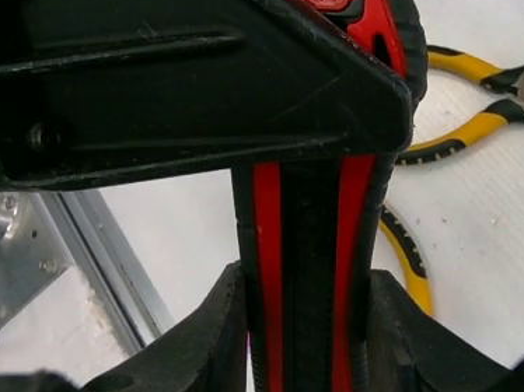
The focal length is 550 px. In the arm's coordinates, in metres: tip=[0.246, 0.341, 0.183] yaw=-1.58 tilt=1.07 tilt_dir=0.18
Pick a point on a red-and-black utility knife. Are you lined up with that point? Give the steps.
Red-and-black utility knife: pixel (306, 213)
Spot straight below the gripper: (307, 282)
Offset right in the image ≈ 0.010 m
Offset up in the image ≈ 0.013 m
Image right, in the arm's axes = (cos(yaw), sin(yaw)) = (cos(-1.58), sin(-1.58)) = (-0.009, -1.000)
Image up, in the arm's axes = (-sin(yaw), cos(yaw)) = (1.000, -0.009)
Move = offset right × image right + offset up × image up = 0.010 × (-0.009, -1.000) + 0.013 × (1.000, -0.009) = (0.013, -0.010) m
Target = tip + move = (0.246, 0.341) + (0.013, -0.010) = (0.259, 0.331) m
Distance to move = √(0.013² + (-0.010)²) = 0.016 m
Lined up (within 0.02 m)? 0.016 < 0.02, so yes
